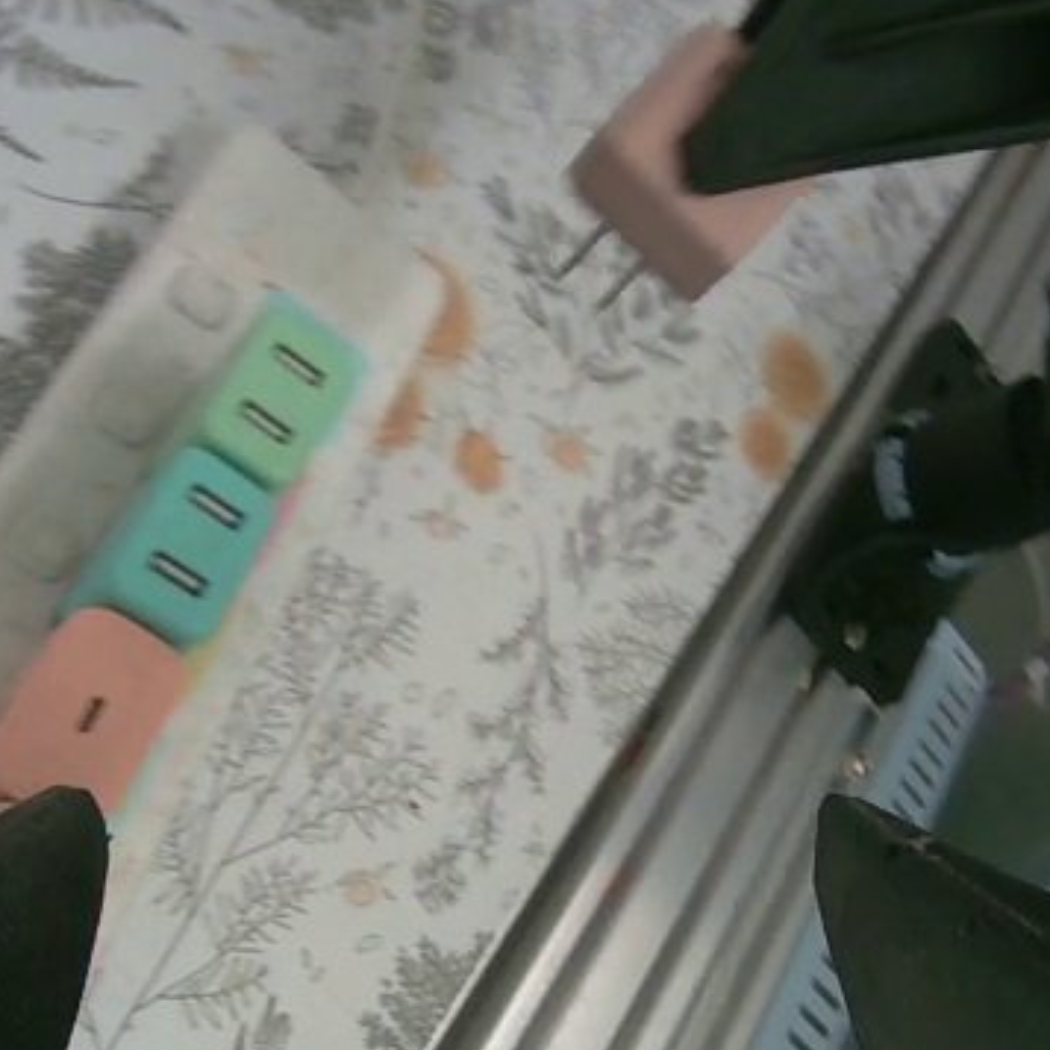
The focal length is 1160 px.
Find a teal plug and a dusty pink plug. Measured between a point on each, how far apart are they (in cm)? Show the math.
Teal plug: at (172, 566), depth ~ 23.7 cm
Dusty pink plug: at (686, 239), depth ~ 25.7 cm
Gap in the image plane ~ 13.3 cm
Depth gap = 25.7 - 23.7 = 2.0 cm
Distance = sqrt(gap in the image plane**2 + depth gap**2) = sqrt(13.3**2 + 2.0**2) = 13.4 cm
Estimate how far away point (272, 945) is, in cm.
31.3
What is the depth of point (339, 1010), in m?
0.320
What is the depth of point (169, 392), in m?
0.295
